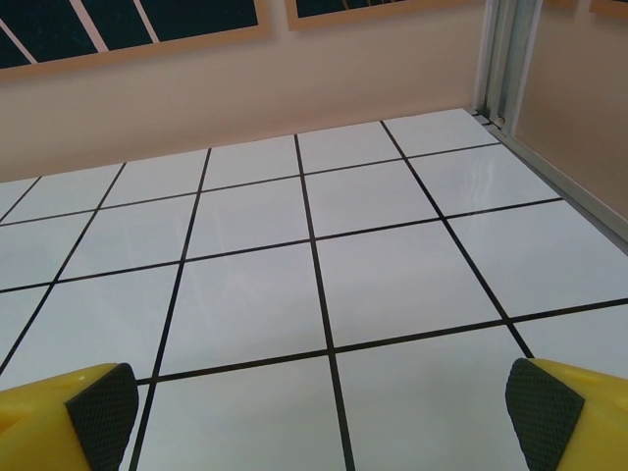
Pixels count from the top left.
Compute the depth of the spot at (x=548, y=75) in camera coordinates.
38.8 cm.
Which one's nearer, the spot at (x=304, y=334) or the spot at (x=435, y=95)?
The spot at (x=304, y=334).
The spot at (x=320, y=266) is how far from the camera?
27.1 cm.
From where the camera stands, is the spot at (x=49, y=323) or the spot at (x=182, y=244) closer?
The spot at (x=49, y=323).
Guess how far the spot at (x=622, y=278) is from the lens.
23.0 cm.
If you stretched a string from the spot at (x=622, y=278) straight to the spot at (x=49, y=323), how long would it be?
36.7 cm.
